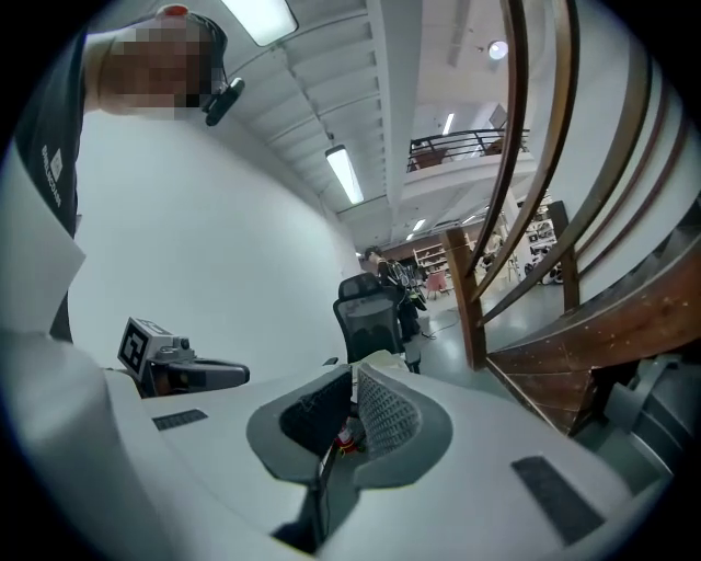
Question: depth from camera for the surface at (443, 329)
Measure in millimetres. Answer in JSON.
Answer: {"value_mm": 2508}

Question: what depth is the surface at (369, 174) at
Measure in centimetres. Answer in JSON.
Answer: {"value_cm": 242.3}

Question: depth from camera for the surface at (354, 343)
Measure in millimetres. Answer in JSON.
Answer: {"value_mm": 1315}

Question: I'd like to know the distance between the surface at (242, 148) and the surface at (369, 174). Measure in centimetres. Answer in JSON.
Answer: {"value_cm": 200.9}

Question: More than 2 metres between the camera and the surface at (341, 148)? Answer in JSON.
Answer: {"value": false}

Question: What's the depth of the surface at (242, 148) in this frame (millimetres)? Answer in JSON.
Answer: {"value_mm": 928}

